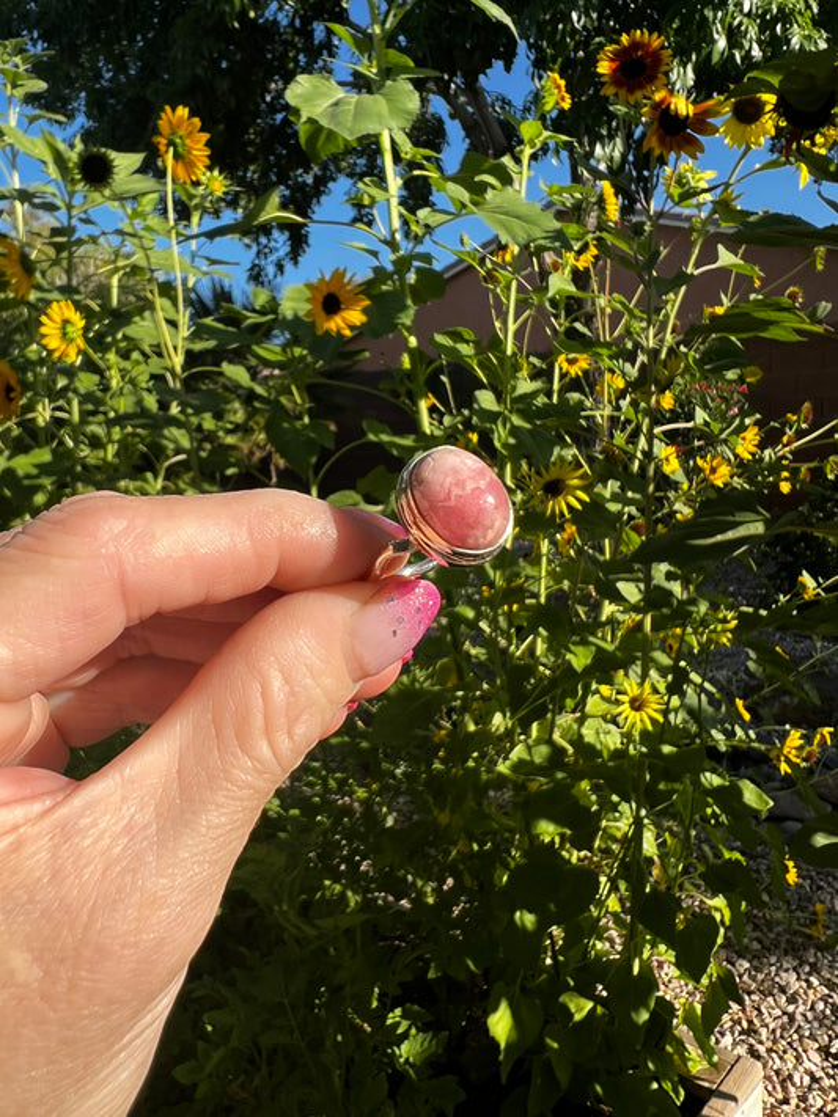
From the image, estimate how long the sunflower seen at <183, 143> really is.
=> The physical length of the sunflower seen at <183, 143> comes to roughly 0.09 m.
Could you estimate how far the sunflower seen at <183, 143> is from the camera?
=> The sunflower seen at <183, 143> appears at a camera distance of 1.65 m.
